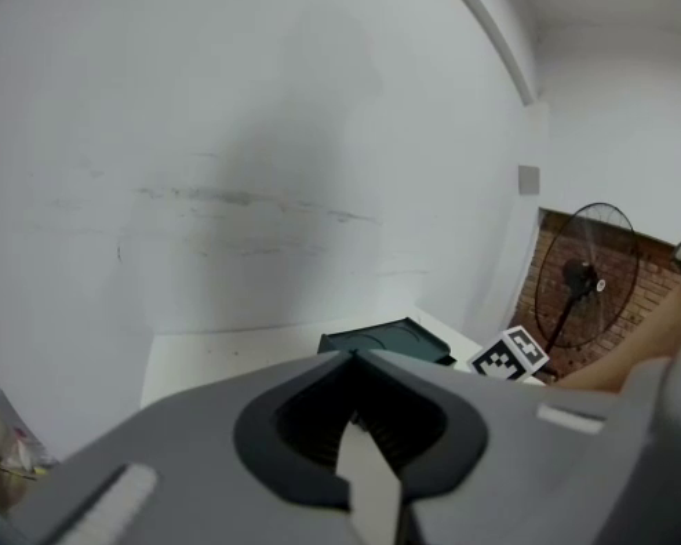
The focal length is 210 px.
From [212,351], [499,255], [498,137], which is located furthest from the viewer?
[499,255]

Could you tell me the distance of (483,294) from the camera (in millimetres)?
1235

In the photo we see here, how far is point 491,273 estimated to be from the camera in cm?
121.0

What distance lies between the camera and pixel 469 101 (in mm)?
565

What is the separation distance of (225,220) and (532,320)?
6.479 feet

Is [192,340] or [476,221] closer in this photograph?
[192,340]

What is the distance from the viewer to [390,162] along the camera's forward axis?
490mm

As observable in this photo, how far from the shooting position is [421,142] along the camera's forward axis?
518 millimetres

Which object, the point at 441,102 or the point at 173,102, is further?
the point at 441,102

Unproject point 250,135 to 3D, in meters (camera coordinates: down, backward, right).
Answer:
(-0.245, -0.314, -0.166)

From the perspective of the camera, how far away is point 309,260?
1.553 feet

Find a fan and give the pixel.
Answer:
(581,280)

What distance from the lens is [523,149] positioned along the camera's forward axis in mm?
994

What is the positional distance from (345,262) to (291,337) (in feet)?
0.73

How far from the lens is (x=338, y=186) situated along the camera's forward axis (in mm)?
444

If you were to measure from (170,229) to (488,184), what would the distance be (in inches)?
46.96

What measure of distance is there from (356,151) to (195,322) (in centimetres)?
51.5

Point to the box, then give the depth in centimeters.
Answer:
(385, 344), 40.2 centimeters

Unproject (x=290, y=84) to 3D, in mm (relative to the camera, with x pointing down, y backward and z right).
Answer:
(-358, -303, -100)
